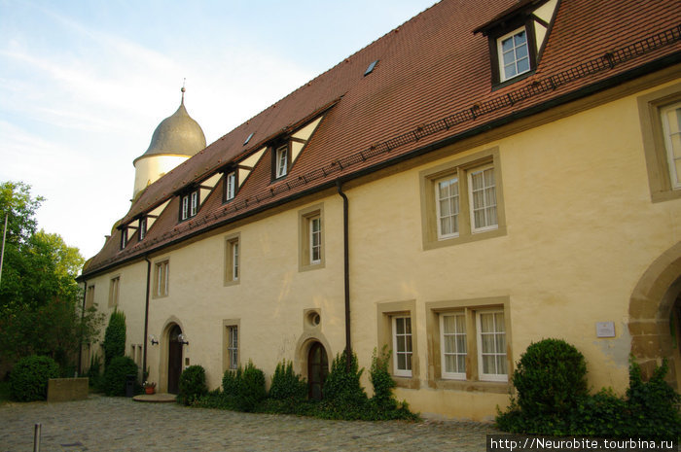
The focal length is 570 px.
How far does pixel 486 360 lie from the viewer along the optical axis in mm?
10227

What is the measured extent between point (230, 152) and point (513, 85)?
14.8m

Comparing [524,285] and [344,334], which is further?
[344,334]

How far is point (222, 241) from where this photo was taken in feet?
59.4

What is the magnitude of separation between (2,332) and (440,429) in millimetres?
20805

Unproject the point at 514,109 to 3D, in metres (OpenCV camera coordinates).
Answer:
(3.13, -2.10, 10.19)

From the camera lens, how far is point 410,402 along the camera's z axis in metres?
11.1

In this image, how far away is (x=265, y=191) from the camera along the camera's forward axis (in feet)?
54.4

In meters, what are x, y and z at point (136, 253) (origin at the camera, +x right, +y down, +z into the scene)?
(-8.73, 1.17, 24.22)

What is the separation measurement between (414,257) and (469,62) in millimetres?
4793

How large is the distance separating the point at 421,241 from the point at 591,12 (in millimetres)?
5458

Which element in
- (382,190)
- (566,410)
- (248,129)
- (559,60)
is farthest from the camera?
(248,129)

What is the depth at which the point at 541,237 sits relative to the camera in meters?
9.46

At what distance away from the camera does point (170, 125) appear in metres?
38.3

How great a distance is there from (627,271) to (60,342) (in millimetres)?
22860

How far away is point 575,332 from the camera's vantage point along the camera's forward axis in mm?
8812

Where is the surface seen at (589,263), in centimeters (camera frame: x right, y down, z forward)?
(386, 59, 879)

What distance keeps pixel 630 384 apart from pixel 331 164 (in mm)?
8438

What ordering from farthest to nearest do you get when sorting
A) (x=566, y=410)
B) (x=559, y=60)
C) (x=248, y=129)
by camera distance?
(x=248, y=129), (x=559, y=60), (x=566, y=410)

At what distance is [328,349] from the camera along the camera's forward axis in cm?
1327

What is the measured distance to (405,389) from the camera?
11.3m

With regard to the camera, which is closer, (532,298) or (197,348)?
(532,298)

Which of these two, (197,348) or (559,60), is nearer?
(559,60)
